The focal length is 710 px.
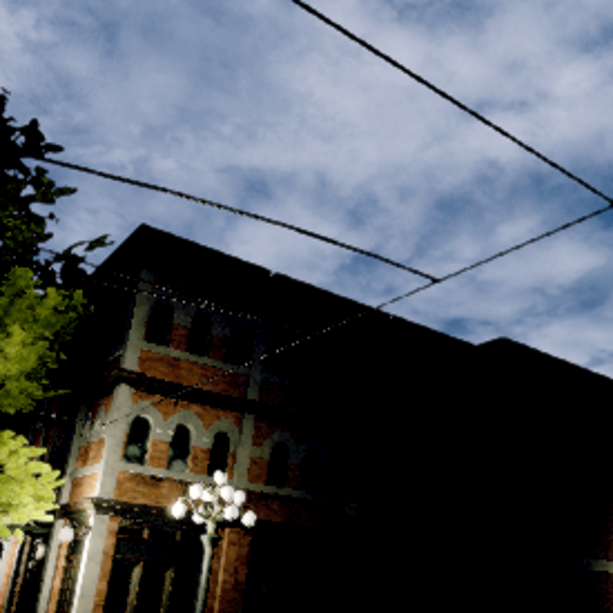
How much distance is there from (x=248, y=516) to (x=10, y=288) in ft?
20.5

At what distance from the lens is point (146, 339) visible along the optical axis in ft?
57.4

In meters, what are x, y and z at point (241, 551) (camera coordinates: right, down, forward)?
(-1.50, 5.89, 16.99)

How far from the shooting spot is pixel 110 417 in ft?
54.0

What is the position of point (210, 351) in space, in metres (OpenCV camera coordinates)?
(-2.24, 1.17, 18.05)

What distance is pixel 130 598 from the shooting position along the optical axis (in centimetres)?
1571

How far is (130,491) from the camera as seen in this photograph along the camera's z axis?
53.0 ft

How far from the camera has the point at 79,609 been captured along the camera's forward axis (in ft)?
48.6

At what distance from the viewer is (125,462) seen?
1645 cm

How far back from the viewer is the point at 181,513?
1175 cm

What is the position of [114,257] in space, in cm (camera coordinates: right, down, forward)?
(-471, -113, 1943)

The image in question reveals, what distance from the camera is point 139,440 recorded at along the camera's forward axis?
16746mm

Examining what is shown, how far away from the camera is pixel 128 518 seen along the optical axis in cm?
1595

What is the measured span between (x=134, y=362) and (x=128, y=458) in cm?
215

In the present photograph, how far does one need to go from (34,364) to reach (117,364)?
10.7 feet
